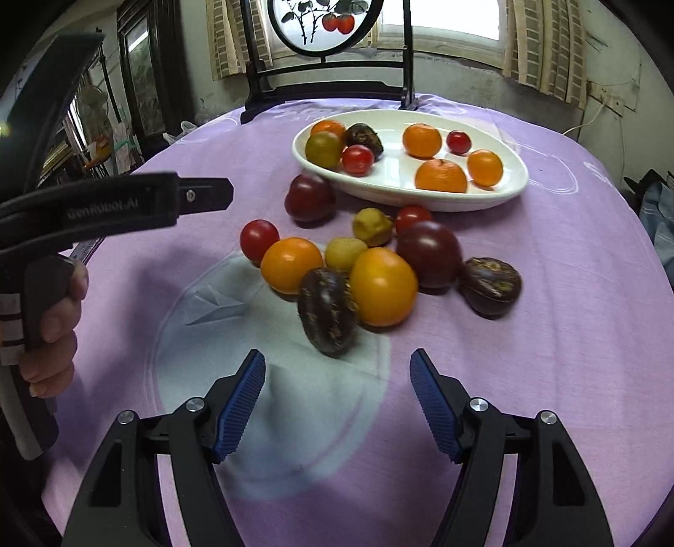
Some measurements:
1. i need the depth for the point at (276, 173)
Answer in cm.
26.8 cm.
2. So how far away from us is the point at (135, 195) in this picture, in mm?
63 mm.
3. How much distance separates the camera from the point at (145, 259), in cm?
20.3 cm.
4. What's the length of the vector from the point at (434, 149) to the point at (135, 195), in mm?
278 mm.
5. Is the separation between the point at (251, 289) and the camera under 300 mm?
Yes.
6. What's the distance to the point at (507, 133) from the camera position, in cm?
31.5 cm.
